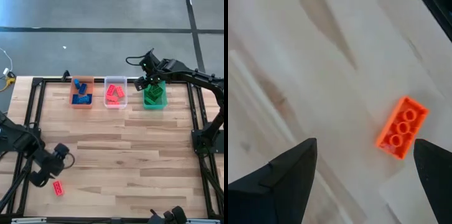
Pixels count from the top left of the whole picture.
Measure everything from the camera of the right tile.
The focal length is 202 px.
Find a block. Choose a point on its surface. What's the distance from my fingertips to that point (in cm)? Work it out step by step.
Where the fingertips would meet: at (369, 148), depth ≈ 11.0 cm
Block: at (403, 126), depth ≈ 22.9 cm
Forward = object depth - fingertip depth = 22.9 - 11.0 = 11.9 cm
Right of the fingertips ≈ 4.9 cm
Down from the fingertips ≈ -0.4 cm
Straight-line distance = √(forward² + right² + down²) = √(11.9² + 4.9² + (-0.4)²) = 12.9 cm
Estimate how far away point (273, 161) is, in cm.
7.6
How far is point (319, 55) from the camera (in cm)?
24.8
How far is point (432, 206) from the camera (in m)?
0.09
